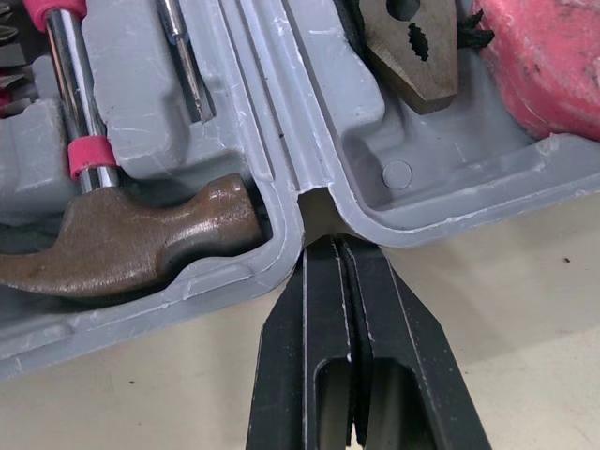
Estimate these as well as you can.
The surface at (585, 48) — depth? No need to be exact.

Approximately 3 inches

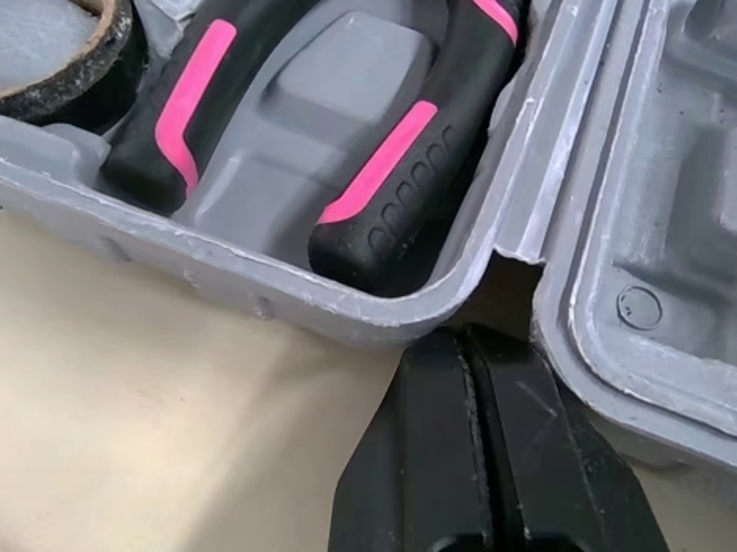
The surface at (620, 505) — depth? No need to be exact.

Approximately 2 inches

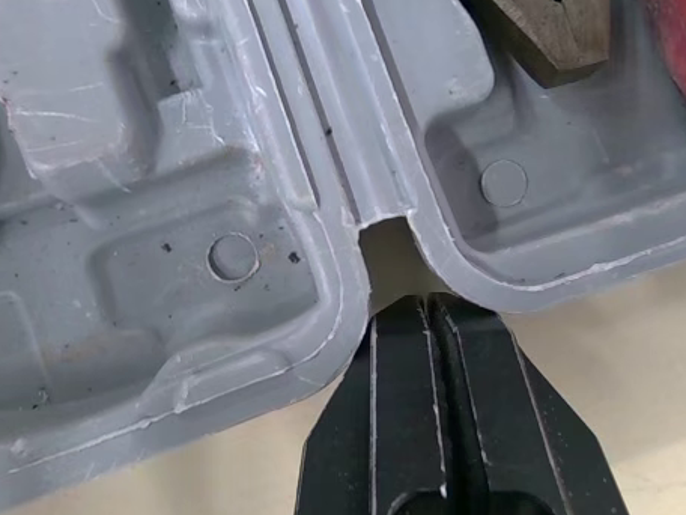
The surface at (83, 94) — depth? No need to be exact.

Approximately 3 inches

